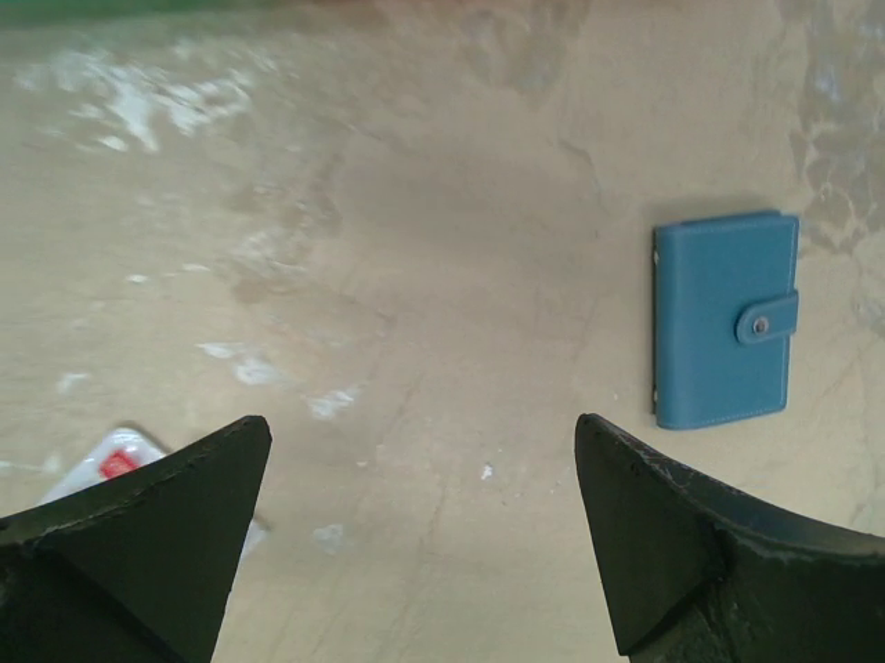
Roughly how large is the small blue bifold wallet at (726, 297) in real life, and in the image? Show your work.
Physical span ≈ 10.5 cm
Opposite edges: (726, 217), (726, 421)
Apparent span = 421 - 217 = 204 px
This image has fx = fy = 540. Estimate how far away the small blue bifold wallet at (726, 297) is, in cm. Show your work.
Distance = focal length · physical span / apparent span = 540 · 10.5 / 204 = 27.8 cm
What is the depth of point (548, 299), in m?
0.263
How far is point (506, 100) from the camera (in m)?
0.238
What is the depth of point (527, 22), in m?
0.233
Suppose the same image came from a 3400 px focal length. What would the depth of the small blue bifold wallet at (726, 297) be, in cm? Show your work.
Distance = focal length · physical span / apparent span = 3400 · 10.5 / 204 = 175.0 cm
